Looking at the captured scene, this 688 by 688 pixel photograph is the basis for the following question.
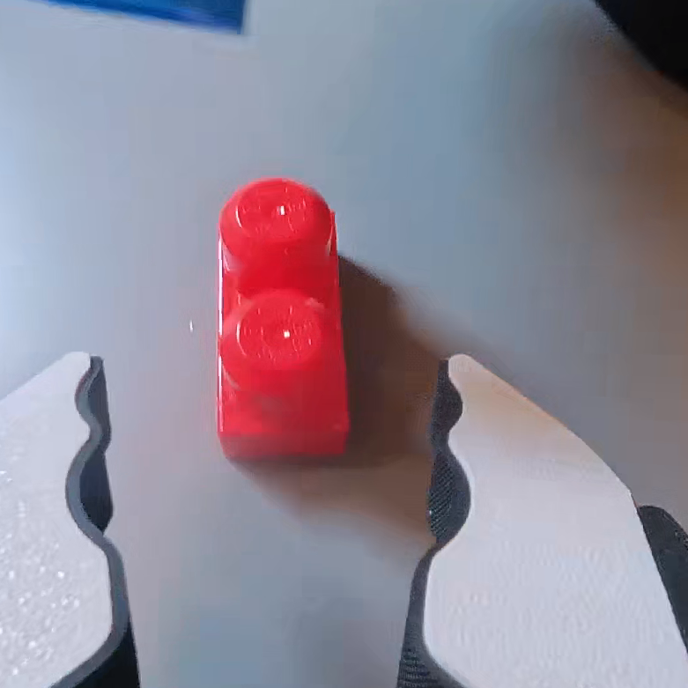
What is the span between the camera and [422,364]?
0.643 feet

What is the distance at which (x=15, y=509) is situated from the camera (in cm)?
8.4

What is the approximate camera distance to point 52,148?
223 millimetres

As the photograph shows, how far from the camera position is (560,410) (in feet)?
0.631

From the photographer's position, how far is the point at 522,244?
21.6 centimetres

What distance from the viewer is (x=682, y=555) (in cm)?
8.6

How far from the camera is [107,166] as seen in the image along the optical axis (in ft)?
0.726

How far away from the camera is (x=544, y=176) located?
227mm
